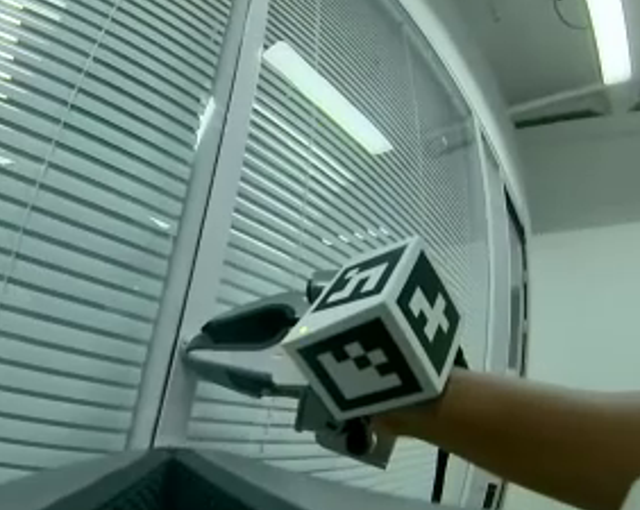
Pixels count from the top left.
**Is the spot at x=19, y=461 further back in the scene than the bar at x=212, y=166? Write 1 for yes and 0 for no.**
0

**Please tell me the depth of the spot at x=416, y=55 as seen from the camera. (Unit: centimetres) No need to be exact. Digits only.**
99

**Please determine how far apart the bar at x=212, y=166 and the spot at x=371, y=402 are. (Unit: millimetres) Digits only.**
289

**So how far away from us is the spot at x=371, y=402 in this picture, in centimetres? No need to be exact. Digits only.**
19

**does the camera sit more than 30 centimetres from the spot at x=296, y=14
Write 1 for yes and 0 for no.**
1

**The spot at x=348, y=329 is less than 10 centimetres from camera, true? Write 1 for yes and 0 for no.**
0

